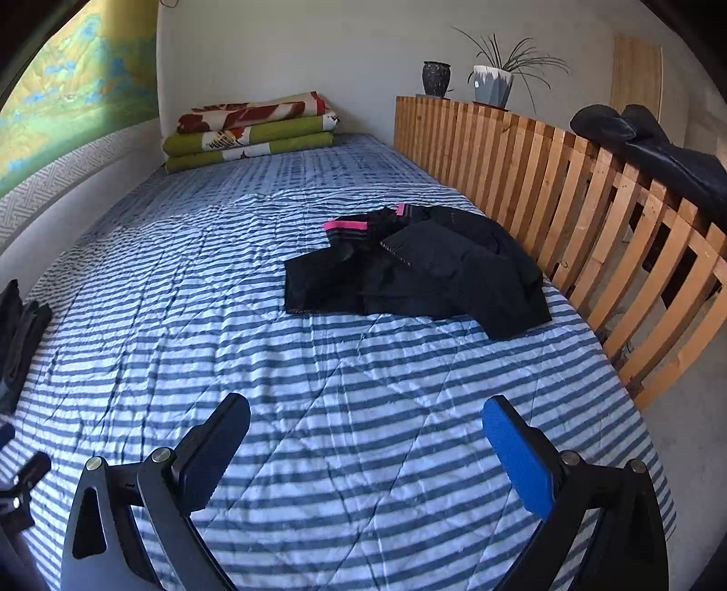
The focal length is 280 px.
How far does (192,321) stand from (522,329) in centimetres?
43.9

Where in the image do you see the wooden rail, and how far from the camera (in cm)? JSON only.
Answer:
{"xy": [591, 191], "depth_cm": 29.9}

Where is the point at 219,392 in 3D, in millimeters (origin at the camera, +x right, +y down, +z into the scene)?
(-154, 79, 264)

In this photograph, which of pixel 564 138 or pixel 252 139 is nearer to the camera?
pixel 564 138

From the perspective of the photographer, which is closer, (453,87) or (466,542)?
(466,542)

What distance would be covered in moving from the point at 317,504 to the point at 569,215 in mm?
529

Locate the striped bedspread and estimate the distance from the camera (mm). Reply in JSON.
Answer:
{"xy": [318, 387], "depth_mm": 276}

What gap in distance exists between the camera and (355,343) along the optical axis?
31.8 cm

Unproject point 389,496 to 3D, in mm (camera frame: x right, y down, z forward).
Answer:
(20, 149, 201)

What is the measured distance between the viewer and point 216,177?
0.847 meters

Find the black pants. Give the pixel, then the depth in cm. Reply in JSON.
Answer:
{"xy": [418, 273], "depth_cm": 37.3}

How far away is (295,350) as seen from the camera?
1.006 ft

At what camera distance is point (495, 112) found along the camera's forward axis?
18.46 inches

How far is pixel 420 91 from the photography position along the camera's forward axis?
1.260 metres

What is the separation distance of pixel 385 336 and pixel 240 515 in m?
0.245

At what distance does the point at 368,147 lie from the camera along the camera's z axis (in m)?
1.140

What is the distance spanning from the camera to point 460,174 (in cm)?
68.9

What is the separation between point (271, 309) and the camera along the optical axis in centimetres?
34.8

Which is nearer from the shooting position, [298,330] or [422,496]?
[422,496]

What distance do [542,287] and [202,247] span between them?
24.10 inches
